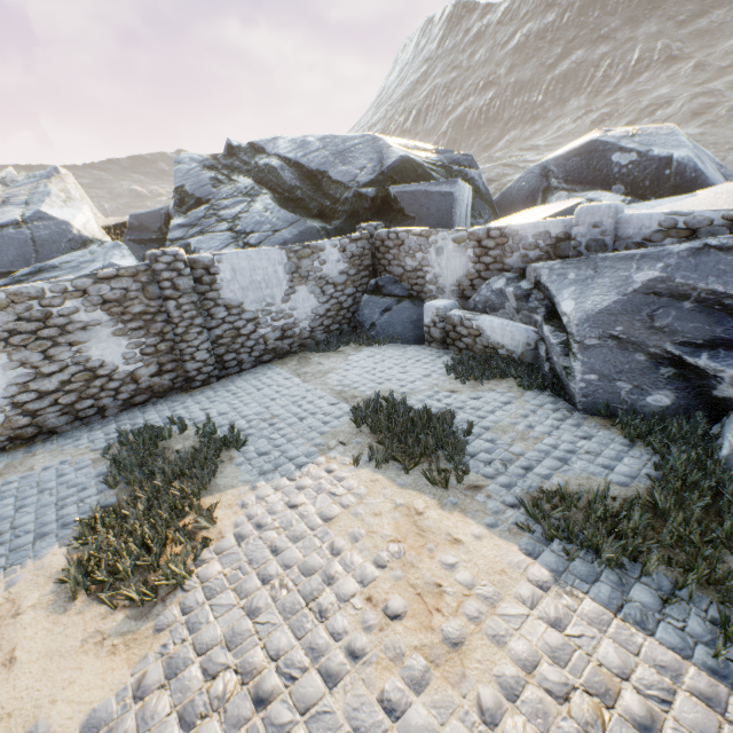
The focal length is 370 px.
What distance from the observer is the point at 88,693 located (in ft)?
10.2

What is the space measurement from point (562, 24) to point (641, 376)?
92.3m

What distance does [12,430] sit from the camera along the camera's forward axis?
7082 millimetres

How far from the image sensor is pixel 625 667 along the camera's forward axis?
290 cm

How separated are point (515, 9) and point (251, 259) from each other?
10150cm

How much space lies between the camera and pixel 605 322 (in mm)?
6070

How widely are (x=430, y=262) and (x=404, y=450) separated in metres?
6.24

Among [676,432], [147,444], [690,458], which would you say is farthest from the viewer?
[147,444]

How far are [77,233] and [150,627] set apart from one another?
53.7 ft

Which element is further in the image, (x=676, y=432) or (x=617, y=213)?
(x=617, y=213)

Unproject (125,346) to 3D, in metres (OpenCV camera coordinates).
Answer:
(-5.22, -0.43, 7.94)

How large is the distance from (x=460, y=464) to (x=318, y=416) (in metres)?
2.97

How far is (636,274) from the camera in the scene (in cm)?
588

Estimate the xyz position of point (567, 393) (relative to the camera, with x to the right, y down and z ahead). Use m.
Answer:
(3.66, 0.49, 6.67)

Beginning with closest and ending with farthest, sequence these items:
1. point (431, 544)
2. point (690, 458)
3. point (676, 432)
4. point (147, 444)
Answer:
point (431, 544)
point (690, 458)
point (676, 432)
point (147, 444)

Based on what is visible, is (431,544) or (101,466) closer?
(431,544)

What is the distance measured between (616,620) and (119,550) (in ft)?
16.9

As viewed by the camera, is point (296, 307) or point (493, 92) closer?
point (296, 307)

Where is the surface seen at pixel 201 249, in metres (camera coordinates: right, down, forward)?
(-5.74, -4.07, 12.71)

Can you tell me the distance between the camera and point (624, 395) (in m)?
5.97

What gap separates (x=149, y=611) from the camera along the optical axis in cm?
375

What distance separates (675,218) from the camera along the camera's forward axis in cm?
625

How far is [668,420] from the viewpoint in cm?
552
